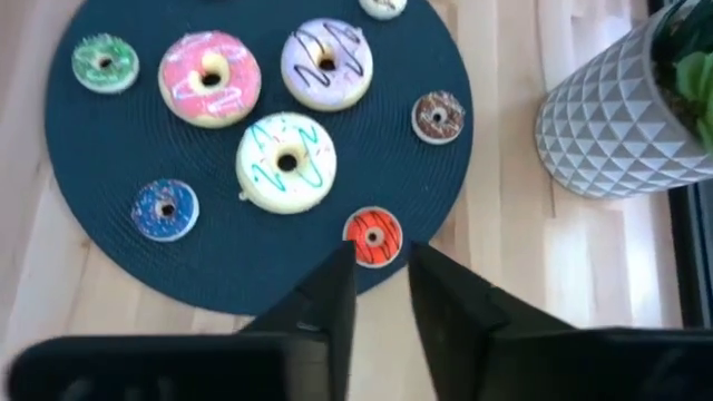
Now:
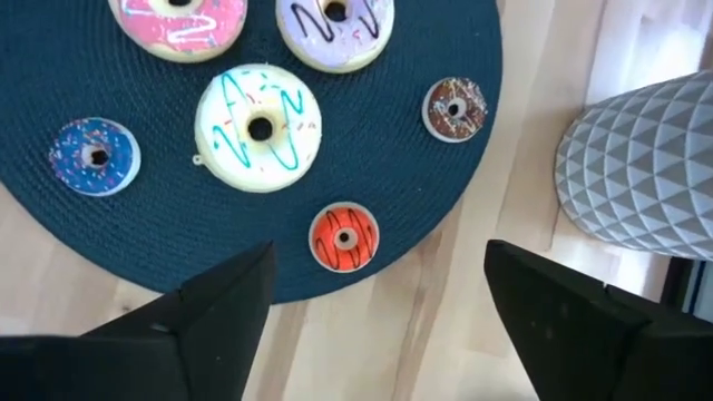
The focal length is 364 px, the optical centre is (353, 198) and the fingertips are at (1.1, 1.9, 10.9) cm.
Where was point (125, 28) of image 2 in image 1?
[176, 110]
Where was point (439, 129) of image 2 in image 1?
[429, 134]
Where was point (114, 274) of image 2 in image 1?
[190, 304]
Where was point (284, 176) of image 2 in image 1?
[314, 193]
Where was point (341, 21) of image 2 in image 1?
[333, 70]
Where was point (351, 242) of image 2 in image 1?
[379, 239]
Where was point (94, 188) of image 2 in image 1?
[168, 233]
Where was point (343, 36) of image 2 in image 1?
[337, 79]
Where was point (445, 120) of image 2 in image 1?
[432, 126]
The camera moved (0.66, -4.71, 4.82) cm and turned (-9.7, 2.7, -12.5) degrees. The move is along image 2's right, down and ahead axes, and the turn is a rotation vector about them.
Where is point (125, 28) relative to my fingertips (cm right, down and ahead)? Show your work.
Match in image 1: (176, 110)
Lens distortion: small
Corrected for the turn = (176, 110) rotated by (9.7, -2.7, 12.5) degrees = (174, -4)
Disparity in x = 174 - 125 = 49 px
Pixels from centre = 174 - 353 = -179 px
Depth = (focal length · move right - pixels from centre · move ahead) / disparity = (364 · 0.66 - (-179) · 4.82) / 49 = (240.24 - (-862.78)) / 49 = 1103.02 / 49 = 22.5 cm
Right of the camera ≈ -14.4 cm
Down from the camera ≈ -10.6 cm
From the fingertips = (right, down, depth) - fingertips = (-14.4, -10.6, 22.5) - (1.1, 1.9, 10.9) = (-15.5, -12.5, 11.6) cm
Between the fingers? no
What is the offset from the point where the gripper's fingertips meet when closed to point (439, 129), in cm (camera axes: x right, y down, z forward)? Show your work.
Match in image 1: (429, 134)
Lens distortion: small
Corrected for the turn = (429, 134) rotated by (9.7, -2.7, 12.5) degrees = (433, 86)
Disparity in y = 86 - 129 = -43 px
Pixels from centre = 86 - 198 = -112 px
Depth = (focal length · move down - pixels from centre · move ahead) / disparity = (364 · (-4.71) - (-112) · 4.82) / (-43) = (-1714.44 - (-539.84)) / (-43) = -1174.6 / (-43) = 27.3 cm
Right of the camera = (x - centre x) · depth / focal length = (439 - 353) · 27.3 / 364 = 6.5 cm
Down from the camera = (y - centre y) · depth / focal length = (129 - 198) · 27.3 / 364 = -5.2 cm
From the fingertips = (right, down, depth) - fingertips = (6.5, -5.2, 27.3) - (1.1, 1.9, 10.9) = (5.4, -7.1, 16.4) cm
Between the fingers? no
